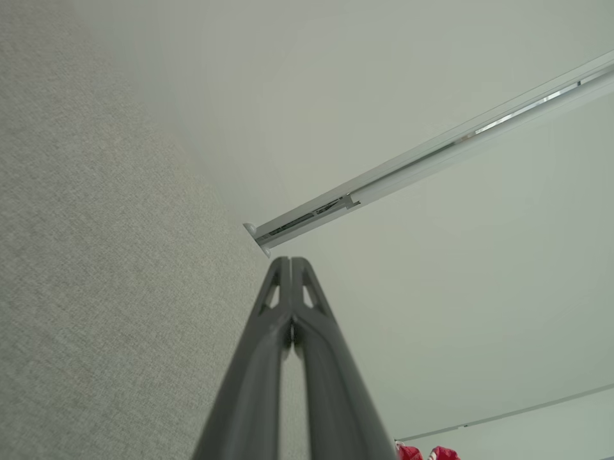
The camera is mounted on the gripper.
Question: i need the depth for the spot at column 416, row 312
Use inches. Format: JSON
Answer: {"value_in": 36.6}

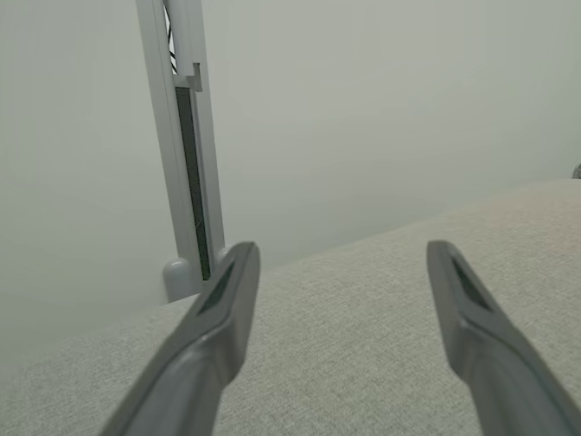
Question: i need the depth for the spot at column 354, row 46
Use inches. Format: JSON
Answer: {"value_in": 25.7}

